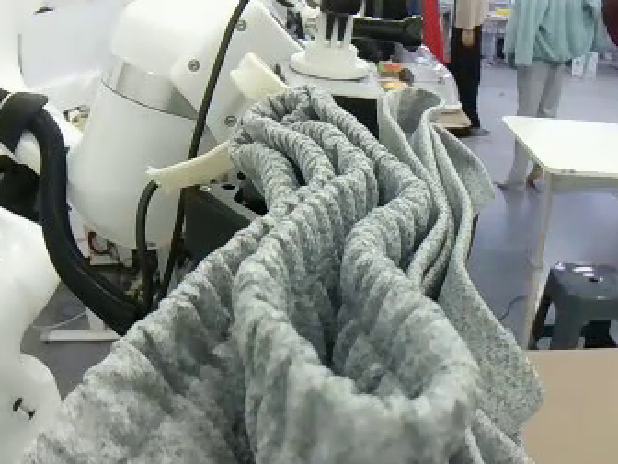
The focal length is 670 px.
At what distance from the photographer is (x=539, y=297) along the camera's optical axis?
2.204 m

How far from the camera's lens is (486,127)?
518.8cm

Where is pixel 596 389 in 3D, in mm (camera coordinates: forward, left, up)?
(807, -379, -203)

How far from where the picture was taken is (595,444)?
709 mm

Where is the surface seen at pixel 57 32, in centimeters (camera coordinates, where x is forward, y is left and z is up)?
(208.3, 84.7, 68.2)

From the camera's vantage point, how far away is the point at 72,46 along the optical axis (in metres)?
2.129

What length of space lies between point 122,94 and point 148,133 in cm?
3.0

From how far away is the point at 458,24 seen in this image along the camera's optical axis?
480.2cm

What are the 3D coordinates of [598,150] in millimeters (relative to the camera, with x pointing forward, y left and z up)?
(1878, -864, 264)

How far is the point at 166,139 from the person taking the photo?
0.389 meters

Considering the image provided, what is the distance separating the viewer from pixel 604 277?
6.876 feet

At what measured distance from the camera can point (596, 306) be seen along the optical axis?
1.982 metres

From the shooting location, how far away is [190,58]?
13.87 inches

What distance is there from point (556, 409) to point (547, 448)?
3.09 inches
